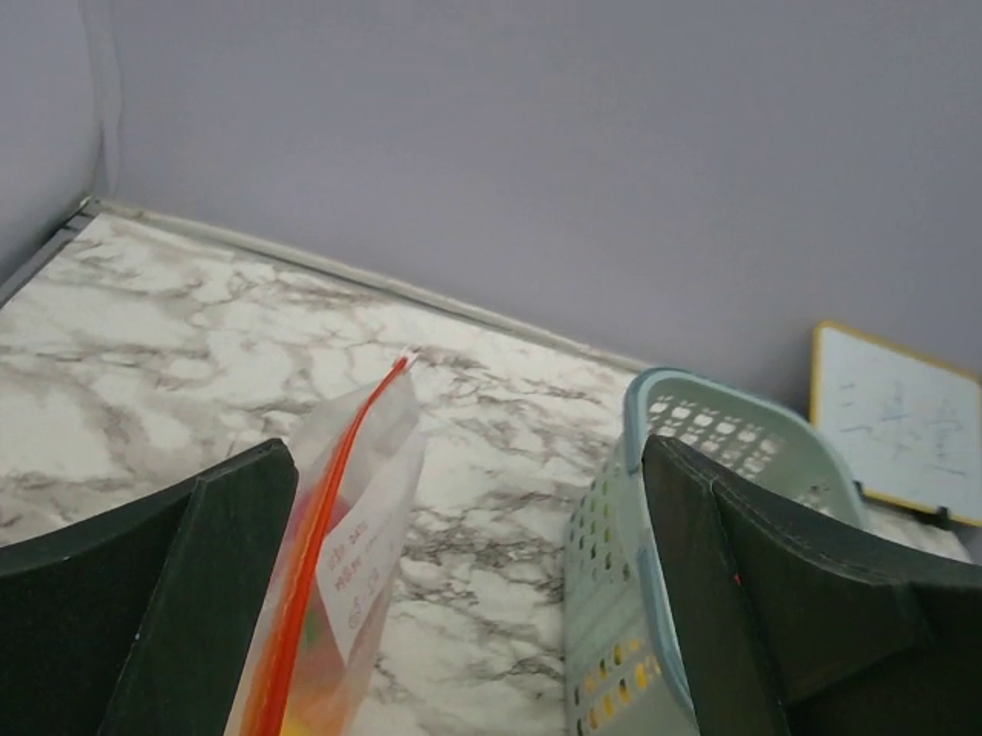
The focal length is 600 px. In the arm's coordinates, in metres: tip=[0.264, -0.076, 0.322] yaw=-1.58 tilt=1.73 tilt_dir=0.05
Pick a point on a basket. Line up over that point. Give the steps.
Basket: pixel (625, 673)
Spot straight below the gripper: below the image
Offset right in the image ~ 0.173 m
Offset up in the image ~ 0.056 m
Image right, in the arm's axes = (cos(yaw), sin(yaw)) = (cos(-1.58), sin(-1.58)) = (-0.009, -1.000)
Image up, in the arm's axes = (-sin(yaw), cos(yaw)) = (1.000, -0.009)
Move = offset right * image right + offset up * image up = 0.173 * (-0.009, -1.000) + 0.056 * (1.000, -0.009) = (0.054, -0.174) m
Goal = tip + move = (0.264, -0.076) + (0.054, -0.174) = (0.318, -0.250) m
Distance to move = sqrt(0.054**2 + (-0.174)**2) = 0.182 m
Lined up to begin with (within 0.02 m)? 0.182 >= 0.02, so no
